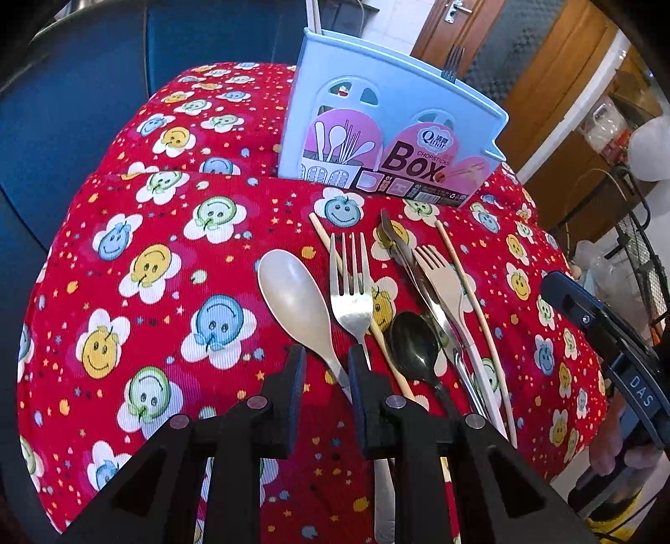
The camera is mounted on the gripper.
In camera coordinates, the surface at <418, 151> has a depth of 0.160 metres.
The red cloth at <138, 234> appears at a camera distance of 0.131 metres.
distance from the pale spoon at <293, 301> to the surface at <384, 234> is roughly 0.084 metres
The range from the camera to the steel fork at <352, 285> is 0.148 metres.
The distance from the camera to the surface at <318, 65> comes out to 0.107 metres.
In this image, the depth of the pale spoon at <293, 301> is roughly 0.135 metres.
Comparing the surface at <428, 359> and the surface at <384, 234>, the more distant object is the surface at <384, 234>.
Measured from the camera, the closer of the surface at <469, 334> and the surface at <280, 334> is the surface at <280, 334>.
